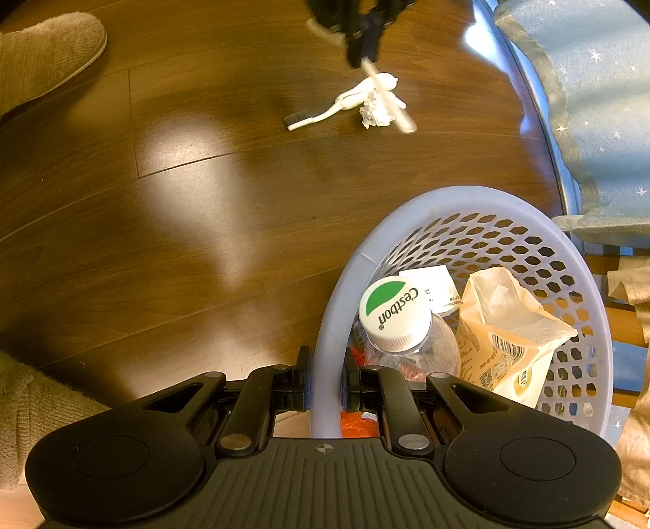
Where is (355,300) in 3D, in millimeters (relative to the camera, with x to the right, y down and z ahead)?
(11, 6, 108)

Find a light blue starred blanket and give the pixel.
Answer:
[601, 102]

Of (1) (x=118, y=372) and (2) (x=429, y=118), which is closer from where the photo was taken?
(1) (x=118, y=372)

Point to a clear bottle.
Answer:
(396,313)

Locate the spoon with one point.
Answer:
[392,102]

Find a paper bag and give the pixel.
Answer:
[500,338]

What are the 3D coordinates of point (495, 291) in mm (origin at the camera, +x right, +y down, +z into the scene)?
(109, 6, 171)

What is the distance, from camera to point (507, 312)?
169 millimetres

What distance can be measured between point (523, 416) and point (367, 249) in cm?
8.1

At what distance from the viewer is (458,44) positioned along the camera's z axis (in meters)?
0.391

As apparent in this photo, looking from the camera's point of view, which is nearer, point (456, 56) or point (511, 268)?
point (511, 268)

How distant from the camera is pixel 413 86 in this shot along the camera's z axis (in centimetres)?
34.8

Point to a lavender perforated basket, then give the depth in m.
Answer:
[528,252], 0.167 m

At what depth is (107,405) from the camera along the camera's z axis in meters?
0.223

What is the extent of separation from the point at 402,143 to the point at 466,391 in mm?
338

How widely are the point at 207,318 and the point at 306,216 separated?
13.7cm

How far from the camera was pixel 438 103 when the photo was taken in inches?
14.40

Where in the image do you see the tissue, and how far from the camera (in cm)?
(376, 114), 30.0 cm

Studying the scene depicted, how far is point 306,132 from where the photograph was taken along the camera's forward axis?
29.4cm

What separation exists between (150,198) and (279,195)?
0.124 metres

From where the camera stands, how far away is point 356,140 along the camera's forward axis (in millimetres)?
316

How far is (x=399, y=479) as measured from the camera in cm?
4.6

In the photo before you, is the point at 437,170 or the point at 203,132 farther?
the point at 437,170
